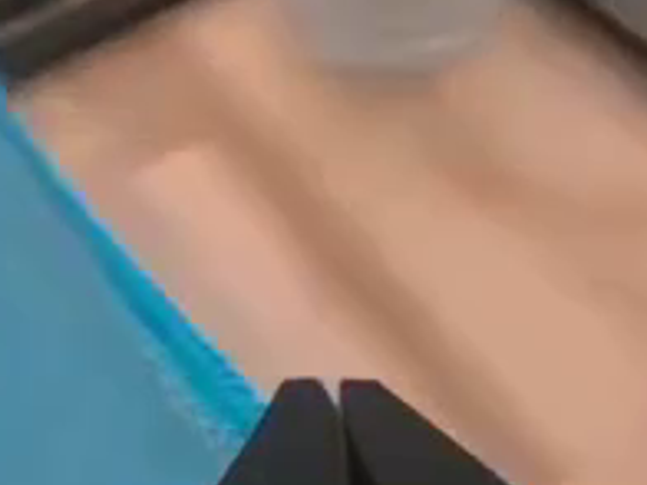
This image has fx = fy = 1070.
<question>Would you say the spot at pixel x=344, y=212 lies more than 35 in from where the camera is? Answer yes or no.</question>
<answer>No</answer>
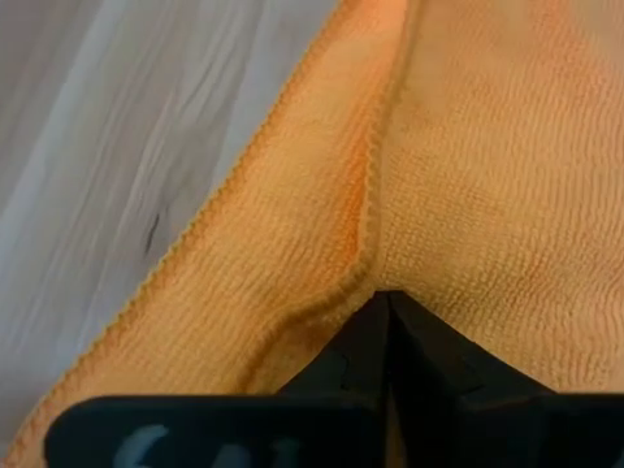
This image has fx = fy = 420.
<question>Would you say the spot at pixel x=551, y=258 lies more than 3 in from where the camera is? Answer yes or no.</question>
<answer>Yes</answer>
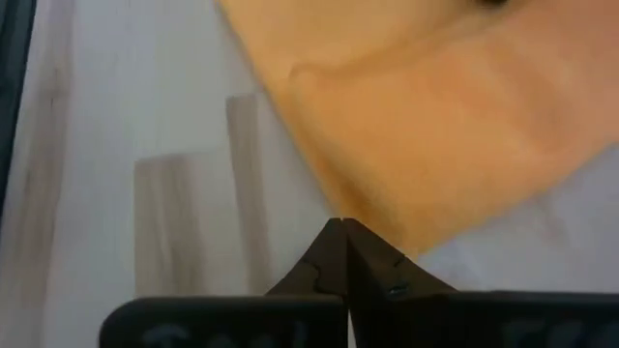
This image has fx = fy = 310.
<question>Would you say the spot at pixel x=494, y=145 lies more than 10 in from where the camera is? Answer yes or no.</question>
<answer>No</answer>
